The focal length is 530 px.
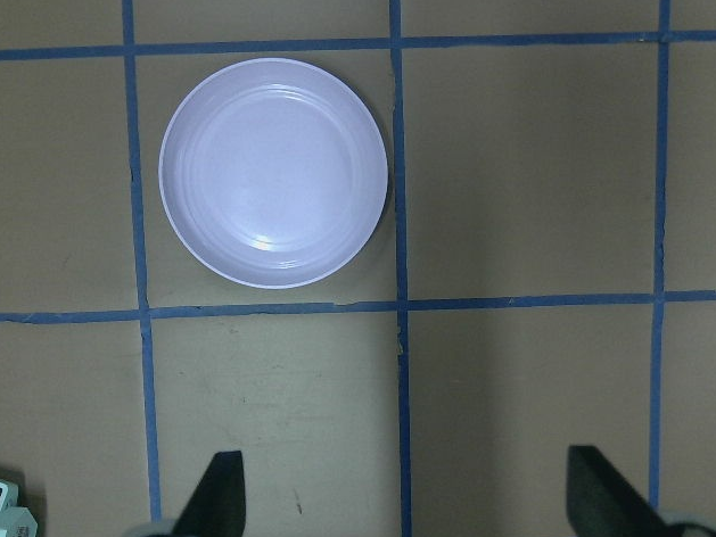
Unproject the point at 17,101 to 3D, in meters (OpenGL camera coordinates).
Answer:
(-0.314, 0.154, -0.487)

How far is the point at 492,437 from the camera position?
0.509 meters

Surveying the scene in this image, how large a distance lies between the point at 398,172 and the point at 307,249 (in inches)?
4.36

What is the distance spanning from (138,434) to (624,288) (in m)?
0.485

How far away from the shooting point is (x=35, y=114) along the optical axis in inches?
19.21

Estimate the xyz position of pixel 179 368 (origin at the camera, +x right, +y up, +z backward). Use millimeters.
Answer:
(-170, -95, -504)

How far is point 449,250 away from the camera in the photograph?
0.496m

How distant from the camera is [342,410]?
50.7 centimetres

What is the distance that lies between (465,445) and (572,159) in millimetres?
289

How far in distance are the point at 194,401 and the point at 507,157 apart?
375 mm

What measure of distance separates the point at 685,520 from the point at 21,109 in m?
0.748

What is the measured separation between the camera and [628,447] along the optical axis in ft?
1.672

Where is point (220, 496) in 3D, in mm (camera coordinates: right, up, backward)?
(-33, -54, -125)

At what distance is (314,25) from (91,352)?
37.0cm

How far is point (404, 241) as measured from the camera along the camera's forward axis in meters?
0.495

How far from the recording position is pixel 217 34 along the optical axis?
0.482 m

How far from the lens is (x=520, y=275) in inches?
19.60

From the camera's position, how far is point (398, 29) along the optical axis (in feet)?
1.579
